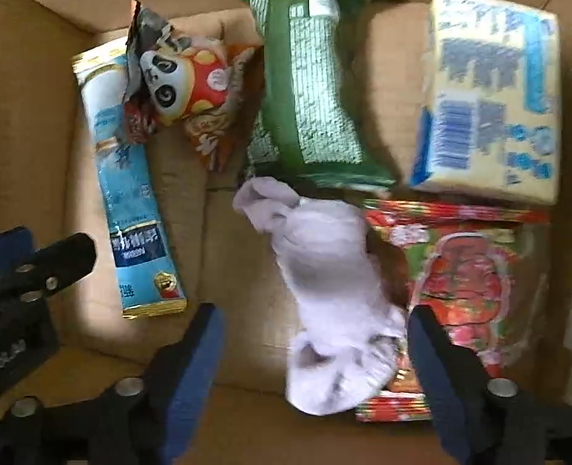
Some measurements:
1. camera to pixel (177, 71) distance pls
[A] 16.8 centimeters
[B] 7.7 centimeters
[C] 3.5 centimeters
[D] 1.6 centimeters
A
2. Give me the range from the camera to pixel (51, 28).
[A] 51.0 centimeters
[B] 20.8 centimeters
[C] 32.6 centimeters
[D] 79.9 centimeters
B
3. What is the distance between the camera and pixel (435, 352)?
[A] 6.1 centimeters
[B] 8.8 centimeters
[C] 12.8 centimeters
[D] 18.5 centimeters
B
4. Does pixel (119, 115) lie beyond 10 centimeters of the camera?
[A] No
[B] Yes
B
